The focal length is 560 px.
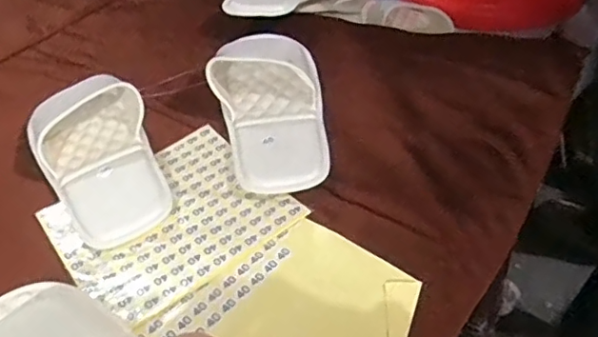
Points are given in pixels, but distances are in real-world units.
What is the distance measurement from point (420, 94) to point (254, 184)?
18.2 cm

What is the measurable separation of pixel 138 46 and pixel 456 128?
0.400 metres

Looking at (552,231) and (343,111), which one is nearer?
(343,111)

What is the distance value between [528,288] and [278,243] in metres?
1.031

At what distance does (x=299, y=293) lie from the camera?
1.235 feet

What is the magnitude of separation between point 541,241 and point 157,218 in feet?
3.898

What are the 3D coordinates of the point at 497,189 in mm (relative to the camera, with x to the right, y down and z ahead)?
(158, 17, 441)

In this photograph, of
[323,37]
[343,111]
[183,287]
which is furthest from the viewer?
[323,37]

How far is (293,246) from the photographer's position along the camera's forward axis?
1.340ft

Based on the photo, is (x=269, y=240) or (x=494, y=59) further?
(x=494, y=59)

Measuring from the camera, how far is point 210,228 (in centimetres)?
43.1

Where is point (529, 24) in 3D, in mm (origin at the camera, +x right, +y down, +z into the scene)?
(399, -249, 958)

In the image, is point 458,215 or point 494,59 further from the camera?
point 494,59

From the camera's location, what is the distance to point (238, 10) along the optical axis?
63.7cm

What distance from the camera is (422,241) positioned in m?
0.400

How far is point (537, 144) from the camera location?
473 millimetres

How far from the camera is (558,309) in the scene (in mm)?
1213

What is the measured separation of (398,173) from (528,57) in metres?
0.200

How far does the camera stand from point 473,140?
18.77 inches

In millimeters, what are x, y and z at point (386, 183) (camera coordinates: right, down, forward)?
(70, 12, 448)

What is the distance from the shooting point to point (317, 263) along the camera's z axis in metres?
0.394

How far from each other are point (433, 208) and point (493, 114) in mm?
127

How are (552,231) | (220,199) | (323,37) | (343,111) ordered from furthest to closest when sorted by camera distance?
(552,231)
(323,37)
(343,111)
(220,199)
